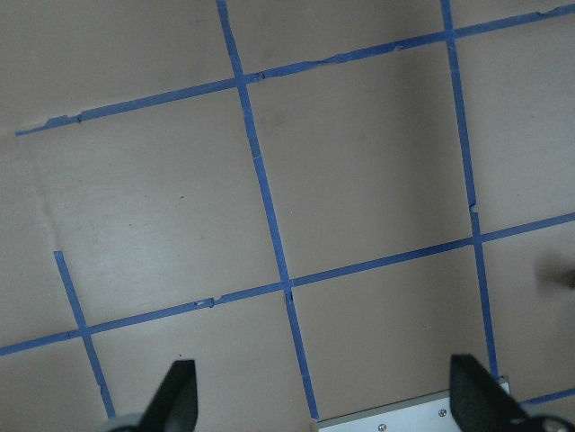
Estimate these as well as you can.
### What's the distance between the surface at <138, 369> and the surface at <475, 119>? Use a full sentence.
The segment joining the surface at <138, 369> and the surface at <475, 119> has a length of 503 millimeters.

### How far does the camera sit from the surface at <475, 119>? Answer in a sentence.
The distance between the camera and the surface at <475, 119> comes out to 485 millimeters.

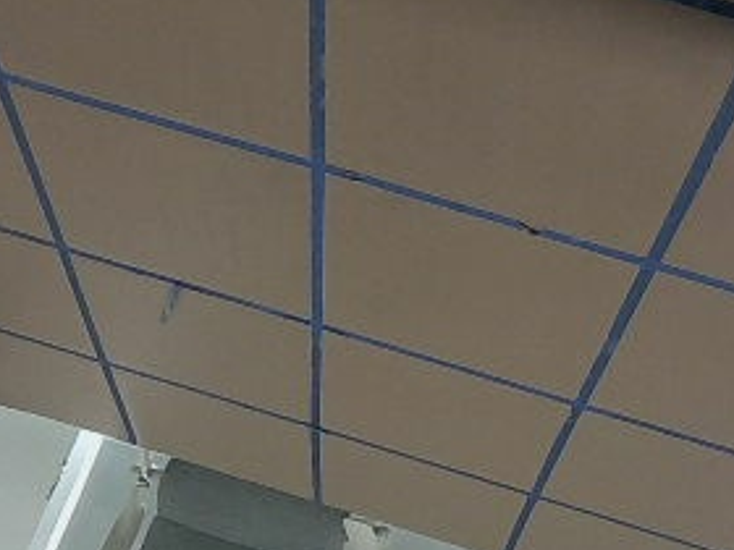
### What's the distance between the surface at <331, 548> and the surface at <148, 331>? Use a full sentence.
The segment joining the surface at <331, 548> and the surface at <148, 331> has a length of 1291 millimeters.

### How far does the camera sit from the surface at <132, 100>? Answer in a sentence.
The distance between the camera and the surface at <132, 100> comes out to 863 millimeters.

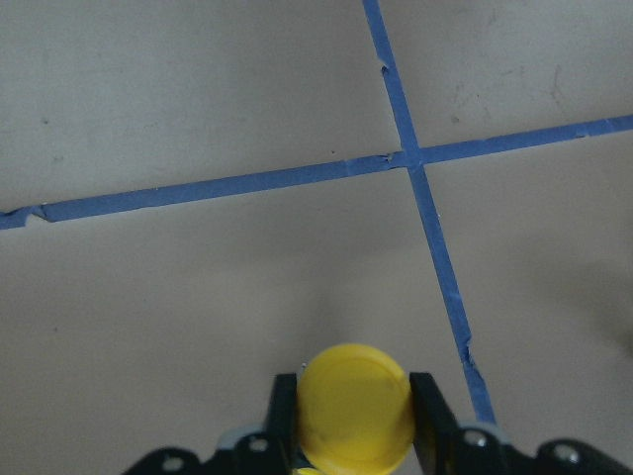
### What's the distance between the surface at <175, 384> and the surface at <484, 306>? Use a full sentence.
The segment joining the surface at <175, 384> and the surface at <484, 306> has a length of 165 millimeters.

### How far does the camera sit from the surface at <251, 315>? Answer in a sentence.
The distance between the camera and the surface at <251, 315> comes out to 233 millimeters.

